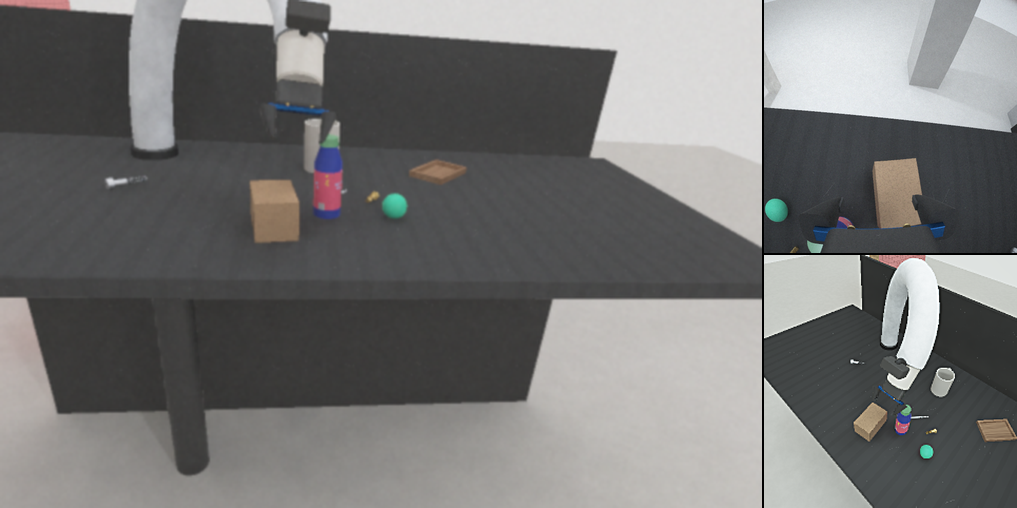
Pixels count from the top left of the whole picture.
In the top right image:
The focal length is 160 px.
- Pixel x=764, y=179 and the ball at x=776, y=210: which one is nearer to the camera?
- The ball at x=776, y=210.
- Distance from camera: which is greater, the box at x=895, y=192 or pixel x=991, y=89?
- Pixel x=991, y=89.
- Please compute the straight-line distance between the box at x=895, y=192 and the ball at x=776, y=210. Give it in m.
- 0.184 meters.
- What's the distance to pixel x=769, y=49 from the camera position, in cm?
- 167.1 centimeters.
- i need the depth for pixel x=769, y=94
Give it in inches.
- 52.2 inches.
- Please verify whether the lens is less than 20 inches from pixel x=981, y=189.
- Yep.
